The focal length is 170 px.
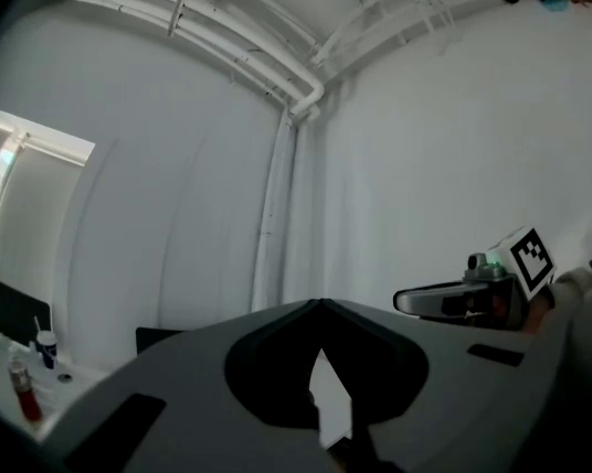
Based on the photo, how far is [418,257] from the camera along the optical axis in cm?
75.5

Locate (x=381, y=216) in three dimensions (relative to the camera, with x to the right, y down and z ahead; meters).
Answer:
(0.534, -0.121, 0.952)

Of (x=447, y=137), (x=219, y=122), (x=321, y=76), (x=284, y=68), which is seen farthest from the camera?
(x=321, y=76)

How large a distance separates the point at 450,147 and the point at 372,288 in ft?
3.274

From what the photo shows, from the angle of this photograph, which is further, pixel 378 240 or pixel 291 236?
pixel 291 236

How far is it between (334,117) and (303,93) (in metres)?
0.459

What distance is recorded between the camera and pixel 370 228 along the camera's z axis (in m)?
0.994

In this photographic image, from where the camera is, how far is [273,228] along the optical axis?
41.39 inches

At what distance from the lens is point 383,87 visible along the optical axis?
3.500ft

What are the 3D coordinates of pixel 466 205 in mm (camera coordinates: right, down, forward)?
(878, -146, 596)

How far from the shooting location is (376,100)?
1.109m

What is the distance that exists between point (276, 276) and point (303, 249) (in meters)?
0.289

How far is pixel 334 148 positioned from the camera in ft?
4.479

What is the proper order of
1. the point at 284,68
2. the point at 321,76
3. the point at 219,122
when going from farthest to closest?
the point at 321,76 > the point at 284,68 > the point at 219,122

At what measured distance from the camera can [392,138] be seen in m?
0.962

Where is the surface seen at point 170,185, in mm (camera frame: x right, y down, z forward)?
(-683, -259, 783)

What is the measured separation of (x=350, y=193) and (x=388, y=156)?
0.385 m

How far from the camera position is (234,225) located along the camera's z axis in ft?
3.258

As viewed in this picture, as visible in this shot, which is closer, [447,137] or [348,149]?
[447,137]

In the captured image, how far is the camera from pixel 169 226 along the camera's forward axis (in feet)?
2.536

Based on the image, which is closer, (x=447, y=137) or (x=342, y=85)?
(x=447, y=137)

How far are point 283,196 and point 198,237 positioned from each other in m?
0.655

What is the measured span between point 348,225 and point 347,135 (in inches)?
33.52
